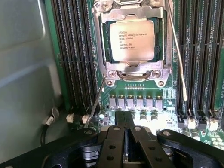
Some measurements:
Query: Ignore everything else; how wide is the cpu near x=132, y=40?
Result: 0.044 m
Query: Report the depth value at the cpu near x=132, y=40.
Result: 0.167 m
